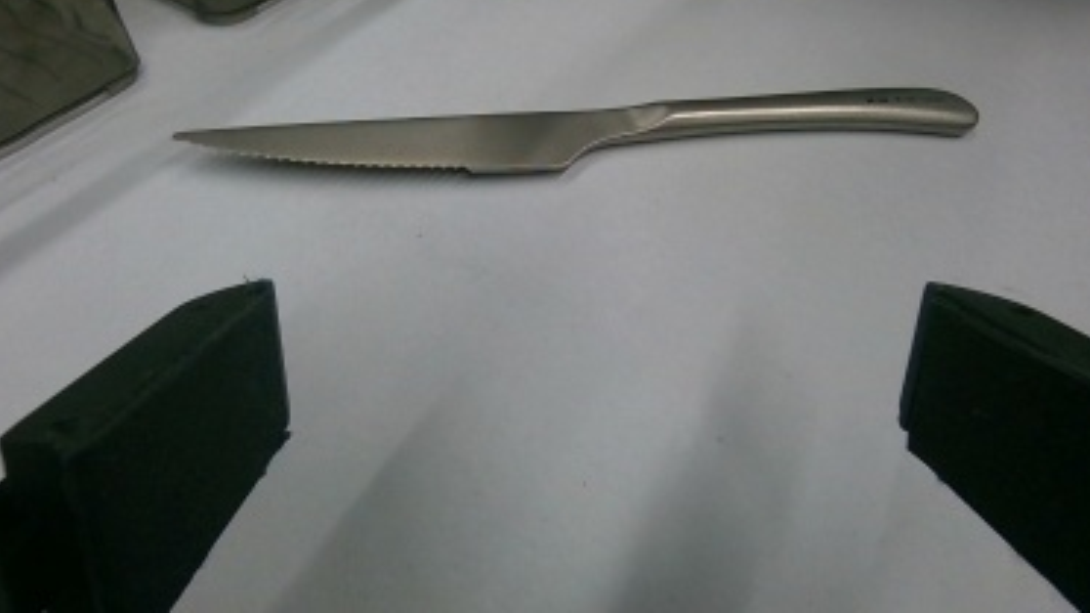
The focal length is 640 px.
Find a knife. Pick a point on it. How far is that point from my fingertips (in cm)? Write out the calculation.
Where the fingertips would meet: pixel (590, 302), depth ≈ 11.4 cm
Knife: pixel (528, 142), depth ≈ 17.4 cm
Forward = object depth - fingertip depth = 17.4 - 11.4 = 6.0 cm
Right of the fingertips ≈ -1.2 cm
Down from the fingertips ≈ -4.0 cm
Total distance = sqrt(forward^2 + right^2 + down^2) = sqrt(6.0^2 + (-1.2)^2 + (-4.0)^2) = 7.3 cm
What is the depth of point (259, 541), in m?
0.110
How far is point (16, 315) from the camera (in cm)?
13.1
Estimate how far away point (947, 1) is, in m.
0.263
